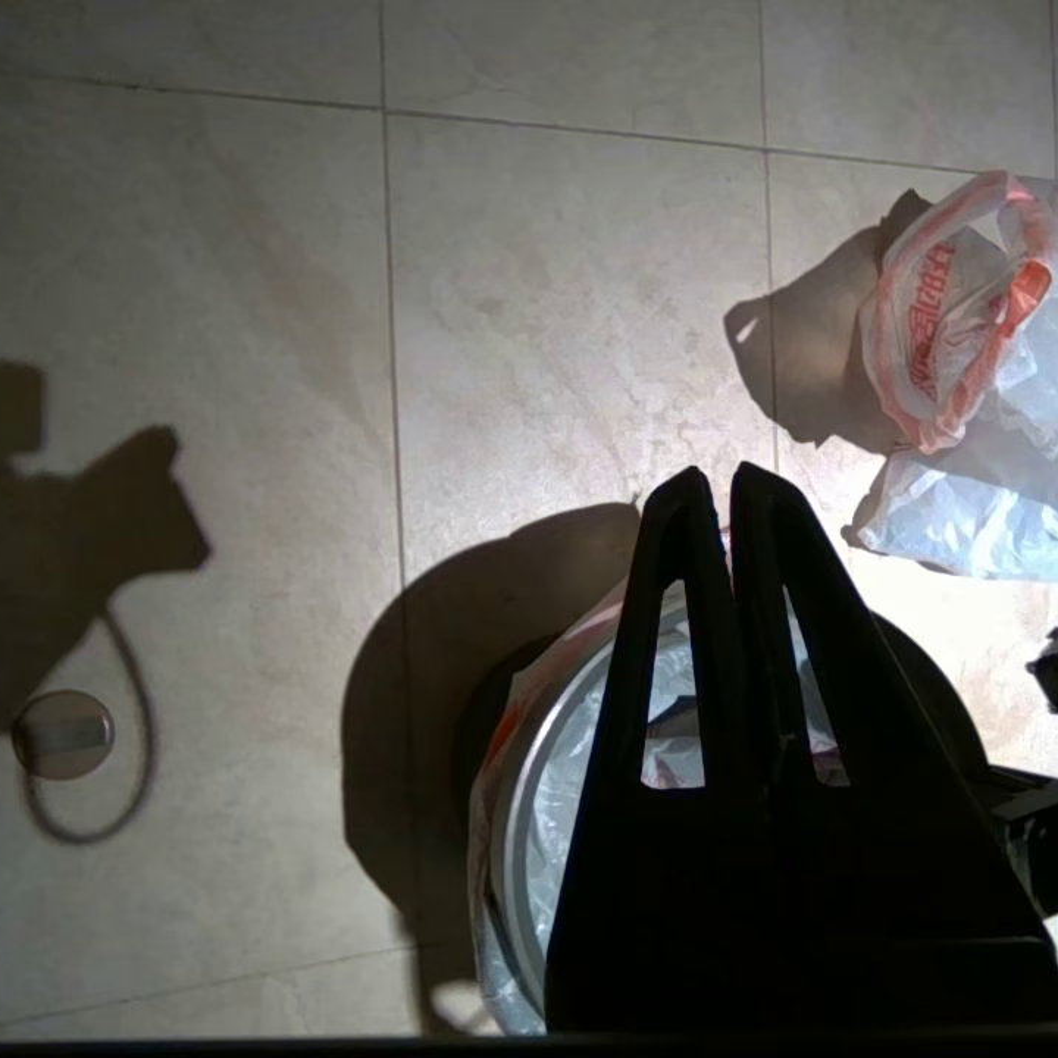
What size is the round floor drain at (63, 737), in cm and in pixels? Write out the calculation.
True span ≈ 6.0 cm
Edge pixels: (63, 691), (63, 779)
Span in the image = 779 - 691 = 88 px
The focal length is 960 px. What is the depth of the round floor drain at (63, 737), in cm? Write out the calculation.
Depth = focal length * true span / span in the image = 960 * 6.0 / 88 = 65.5 cm
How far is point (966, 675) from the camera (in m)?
0.875
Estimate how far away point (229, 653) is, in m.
0.675
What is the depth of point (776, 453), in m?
0.804
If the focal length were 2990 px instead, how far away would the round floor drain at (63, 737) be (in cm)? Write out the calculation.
Depth = focal length * true span / span in the image = 2990 * 6.0 / 88 = 203.9 cm
